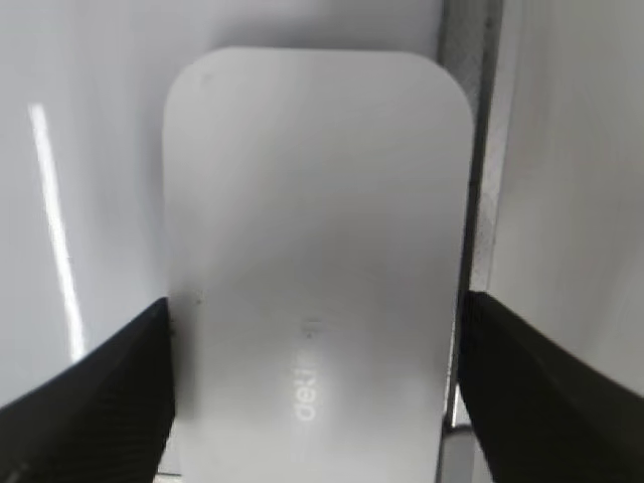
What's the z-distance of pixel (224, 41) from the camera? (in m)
0.123 m.
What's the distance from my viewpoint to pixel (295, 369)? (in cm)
The depth is 10.8 cm.
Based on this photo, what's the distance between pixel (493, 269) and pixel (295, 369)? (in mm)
I get 63 mm.
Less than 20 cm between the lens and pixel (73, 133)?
yes
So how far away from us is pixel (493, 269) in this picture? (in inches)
It's roughly 5.4 in from the lens.
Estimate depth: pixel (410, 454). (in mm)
Approximately 112 mm.
